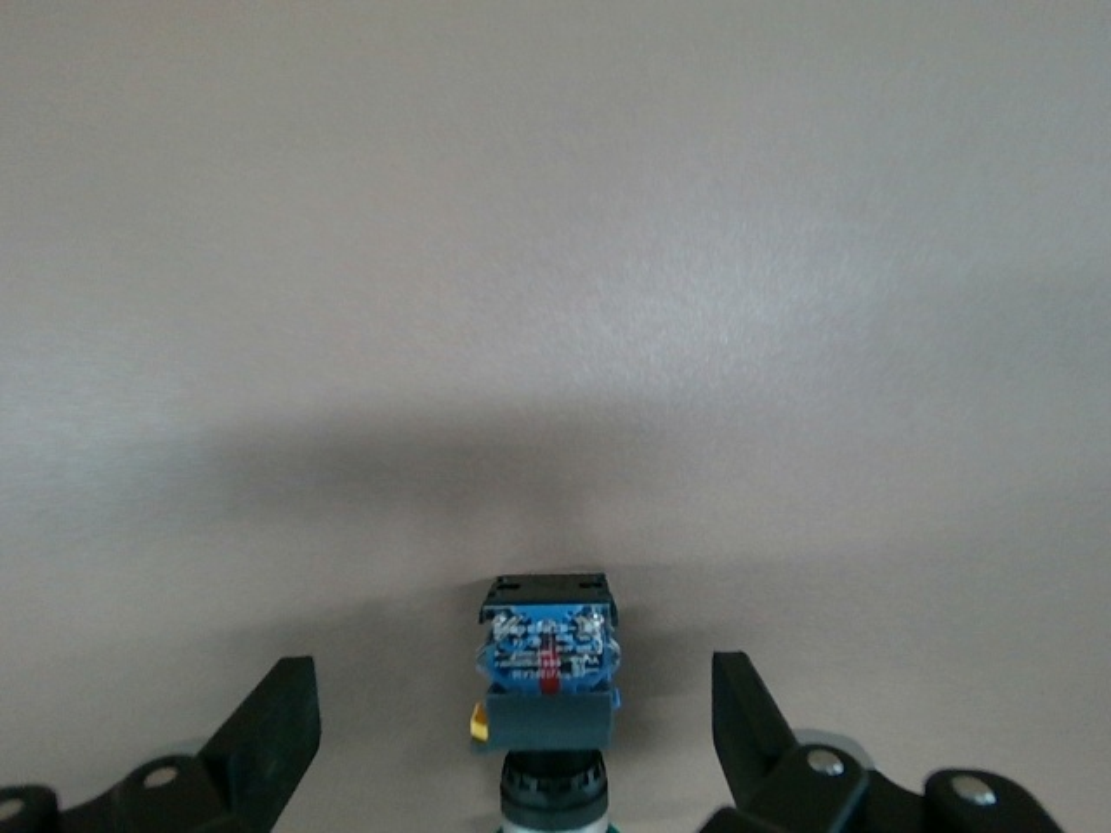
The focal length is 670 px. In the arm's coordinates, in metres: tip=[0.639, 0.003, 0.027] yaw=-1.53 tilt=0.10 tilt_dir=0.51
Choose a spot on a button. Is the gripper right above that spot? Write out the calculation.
Button: pixel (549, 677)
Where the gripper would land: (517, 656)
Error right in the picture ≈ 0.008 m
Error up in the picture ≈ -0.005 m
Picture right, in the arm's axes = (cos(yaw), sin(yaw)) = (cos(-1.53), sin(-1.53)) = (0.041, -0.999)
Picture up, in the arm's axes = (-sin(yaw), cos(yaw)) = (0.999, 0.041)
Move = error right × picture right + error up × picture up = 0.008 × (0.041, -0.999) + (-0.005) × (0.999, 0.041) = (-0.005, -0.008) m
Goal = tip + move = (0.639, 0.003) + (-0.005, -0.008) = (0.634, -0.005) m
Length of the move = √((-0.005)² + (-0.008)²) = 0.009 m
Lined up (within 0.02 m)? 0.009 < 0.02, so yes
